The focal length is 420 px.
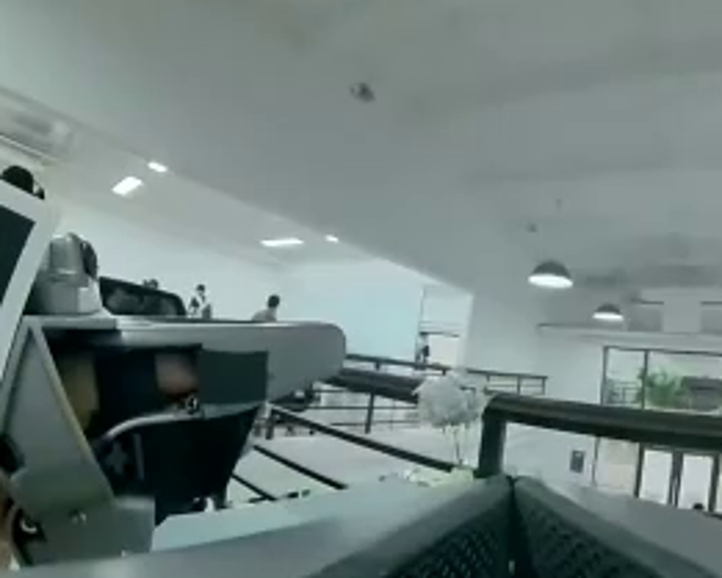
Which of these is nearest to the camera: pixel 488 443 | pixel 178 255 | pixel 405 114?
pixel 488 443

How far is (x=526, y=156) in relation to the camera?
4304mm

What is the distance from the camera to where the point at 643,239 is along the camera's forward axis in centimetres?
490.6

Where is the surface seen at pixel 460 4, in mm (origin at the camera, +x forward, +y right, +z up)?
(2730, 608, 2159)

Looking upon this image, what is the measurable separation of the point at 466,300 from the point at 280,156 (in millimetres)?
3669

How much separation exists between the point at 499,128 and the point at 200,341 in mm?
4484

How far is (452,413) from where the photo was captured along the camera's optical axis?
0.716 meters

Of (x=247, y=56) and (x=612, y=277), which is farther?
(x=612, y=277)

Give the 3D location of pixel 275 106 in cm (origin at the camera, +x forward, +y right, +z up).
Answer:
(391.2, -87.1, 168.2)

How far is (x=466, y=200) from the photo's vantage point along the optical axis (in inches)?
217.17

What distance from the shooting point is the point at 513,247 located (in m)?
6.319

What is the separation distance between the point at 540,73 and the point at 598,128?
90.6 centimetres

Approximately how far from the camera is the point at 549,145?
3975mm

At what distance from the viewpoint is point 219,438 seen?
0.171 meters

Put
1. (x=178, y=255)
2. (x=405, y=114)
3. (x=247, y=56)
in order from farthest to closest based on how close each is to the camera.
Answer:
(x=178, y=255) > (x=405, y=114) > (x=247, y=56)

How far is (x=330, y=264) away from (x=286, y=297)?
1059 mm

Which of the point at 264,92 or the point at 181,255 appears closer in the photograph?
the point at 264,92

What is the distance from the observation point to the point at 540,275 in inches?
175.68

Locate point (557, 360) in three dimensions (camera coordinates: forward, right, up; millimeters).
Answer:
(6656, 3349, -1311)

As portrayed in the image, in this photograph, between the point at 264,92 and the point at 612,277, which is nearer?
the point at 264,92

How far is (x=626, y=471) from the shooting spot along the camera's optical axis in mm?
6310

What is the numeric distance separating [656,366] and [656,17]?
5.486 metres

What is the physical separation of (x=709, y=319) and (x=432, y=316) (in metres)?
4.558
